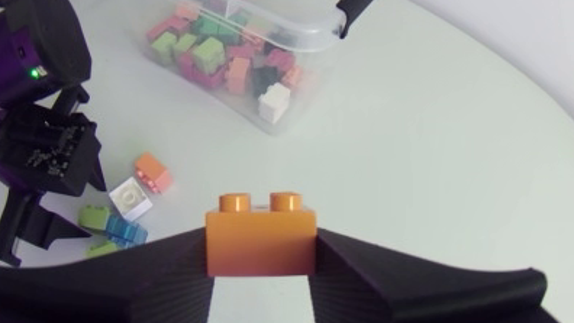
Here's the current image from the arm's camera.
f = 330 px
* **depth reading for the orange brick at [261, 235] (centimetres):** 9.3
* **the point at [502, 57] z-depth (centimetres):** 51.2
* **the point at [350, 183] camera depth (centimetres):** 35.2
* **line length the point at [350, 183] to the orange brick at [261, 235] (centimetres):** 27.0
* **depth at the point at [60, 209] (centimetres):** 29.9
* **deeper object, the point at [461, 206] vs the point at [248, 249]:** point at [461, 206]
